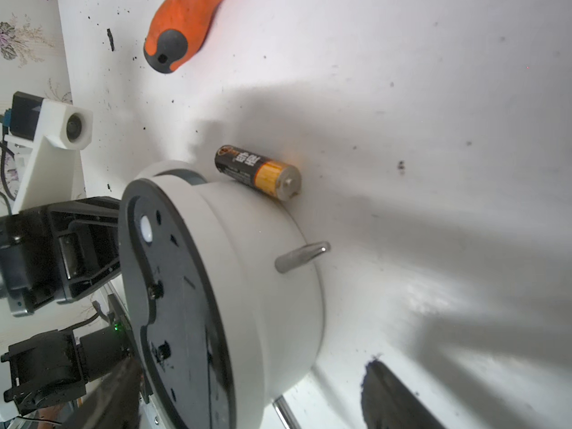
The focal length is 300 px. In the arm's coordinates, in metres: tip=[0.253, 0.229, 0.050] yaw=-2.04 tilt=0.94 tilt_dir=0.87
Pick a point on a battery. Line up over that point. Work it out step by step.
Battery: pixel (257, 172)
Where the gripper would land: (340, 319)
Gap right in the image ≈ -0.040 m
Gap up in the image ≈ 0.052 m
Image right, in the arm's axes = (cos(yaw), sin(yaw)) = (cos(-2.04), sin(-2.04)) = (-0.452, -0.892)
Image up, in the arm's axes = (-sin(yaw), cos(yaw)) = (0.892, -0.452)
Move = gap right × image right + gap up × image up = -0.040 × (-0.452, -0.892) + 0.052 × (0.892, -0.452) = (0.064, 0.012) m
New position = tip + move = (0.253, 0.229) + (0.064, 0.012) = (0.317, 0.241) m
Distance to move = √(0.064² + 0.012²) = 0.065 m
Lined up before the move (within 0.02 m)? 0.065 ≥ 0.02, so no
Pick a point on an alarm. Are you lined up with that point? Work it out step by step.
Alarm: pixel (221, 311)
Where the gripper would land: (340, 319)
Gap right in the image ≈ -0.013 m
Gap up in the image ≈ 0.016 m
Image right, in the arm's axes = (cos(yaw), sin(yaw)) = (cos(-2.04), sin(-2.04)) = (-0.452, -0.892)
Image up, in the arm's axes = (-sin(yaw), cos(yaw)) = (0.892, -0.452)
Move = gap right × image right + gap up × image up = -0.013 × (-0.452, -0.892) + 0.016 × (0.892, -0.452) = (0.020, 0.004) m
New position = tip + move = (0.253, 0.229) + (0.020, 0.004) = (0.273, 0.233) m
Distance to move = √(0.020² + 0.004²) = 0.02040 m
Lined up (within 0.02 m)? 0.02040 ≥ 0.02, so no
